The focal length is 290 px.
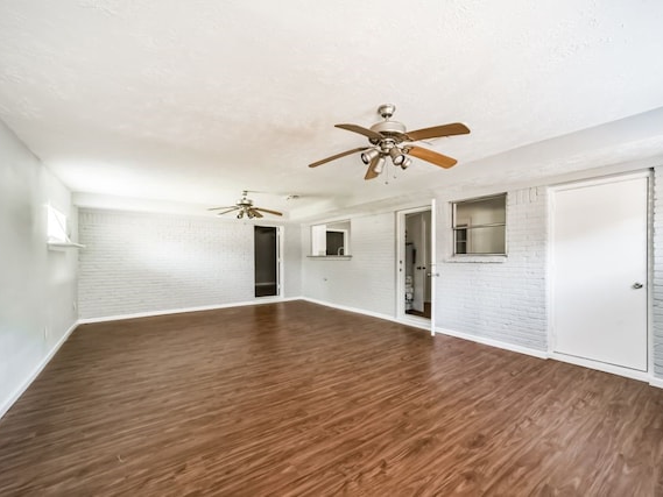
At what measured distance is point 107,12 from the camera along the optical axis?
1.41 meters

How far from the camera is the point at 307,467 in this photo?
1.77 metres

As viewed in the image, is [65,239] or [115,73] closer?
[115,73]

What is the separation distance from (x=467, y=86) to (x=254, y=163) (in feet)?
8.58

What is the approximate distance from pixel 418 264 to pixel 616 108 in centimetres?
469

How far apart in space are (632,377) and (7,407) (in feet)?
19.1

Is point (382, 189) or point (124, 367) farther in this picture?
point (382, 189)

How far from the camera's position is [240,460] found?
6.07 ft

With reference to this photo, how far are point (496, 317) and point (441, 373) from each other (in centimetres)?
147

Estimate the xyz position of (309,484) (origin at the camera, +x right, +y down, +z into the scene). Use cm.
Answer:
(-12, 132, 163)

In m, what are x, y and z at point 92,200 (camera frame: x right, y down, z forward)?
(-4.49, -0.90, 5.69)

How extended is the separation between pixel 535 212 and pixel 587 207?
1.69ft

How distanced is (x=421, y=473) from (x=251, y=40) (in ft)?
8.65

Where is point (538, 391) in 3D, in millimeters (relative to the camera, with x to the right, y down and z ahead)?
(1958, 1347, 2640)

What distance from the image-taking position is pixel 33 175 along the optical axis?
3284 millimetres

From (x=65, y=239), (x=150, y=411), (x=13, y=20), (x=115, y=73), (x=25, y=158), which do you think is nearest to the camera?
(x=13, y=20)

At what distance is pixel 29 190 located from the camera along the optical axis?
124 inches

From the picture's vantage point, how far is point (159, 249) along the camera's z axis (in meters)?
6.53

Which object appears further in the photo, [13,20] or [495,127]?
[495,127]

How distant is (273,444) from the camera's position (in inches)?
78.7

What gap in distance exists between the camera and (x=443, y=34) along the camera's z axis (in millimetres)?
1513

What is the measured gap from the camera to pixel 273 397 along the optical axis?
2.66 m

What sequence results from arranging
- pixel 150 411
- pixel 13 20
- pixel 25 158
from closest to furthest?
pixel 13 20, pixel 150 411, pixel 25 158
